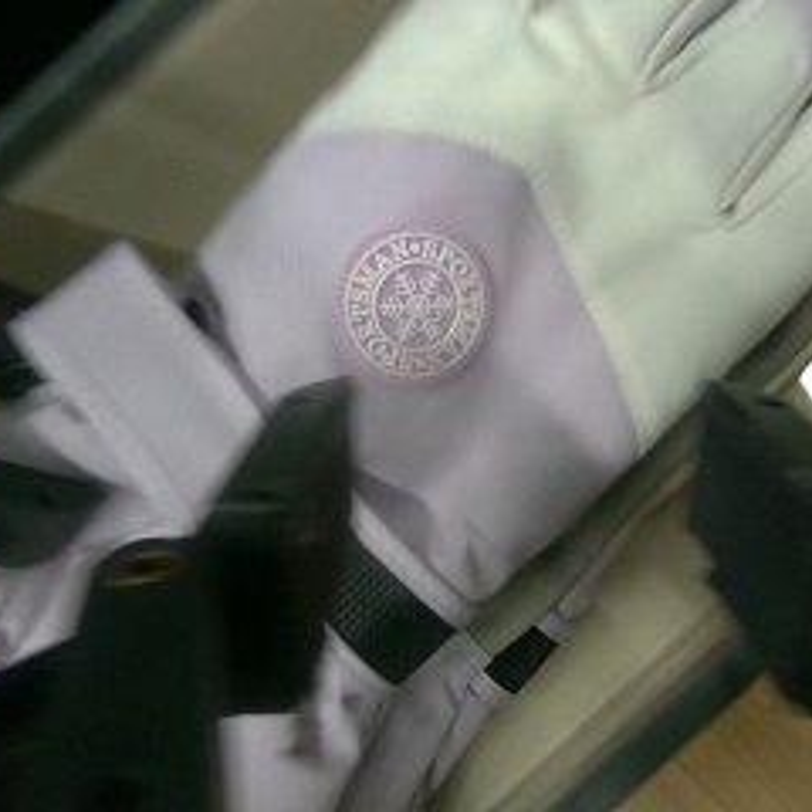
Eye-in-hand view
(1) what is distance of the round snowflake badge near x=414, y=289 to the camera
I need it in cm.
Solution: Around 12.6 centimeters.
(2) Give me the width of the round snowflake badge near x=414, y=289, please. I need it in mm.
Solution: Around 25 millimeters.
